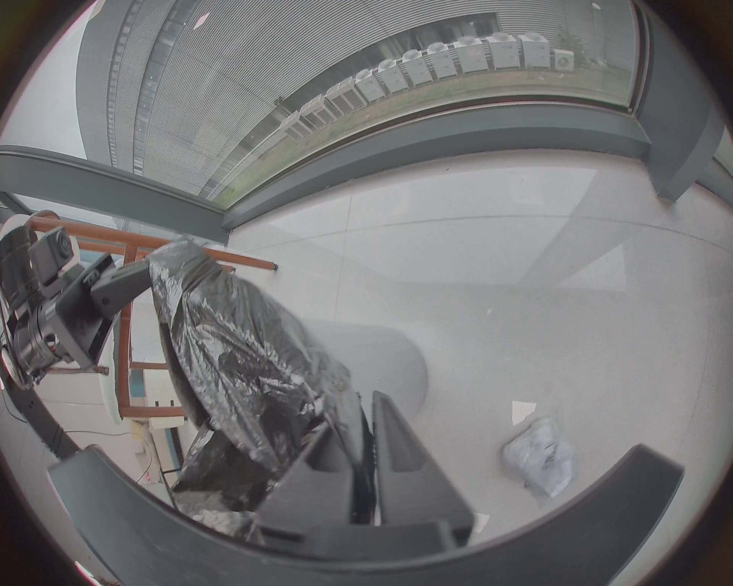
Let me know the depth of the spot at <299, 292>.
By my estimate, the spot at <299, 292> is 49.7 centimeters from the camera.

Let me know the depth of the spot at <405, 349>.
By my estimate, the spot at <405, 349> is 33.4 centimeters from the camera.

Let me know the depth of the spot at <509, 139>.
By my estimate, the spot at <509, 139> is 24.3 centimeters from the camera.

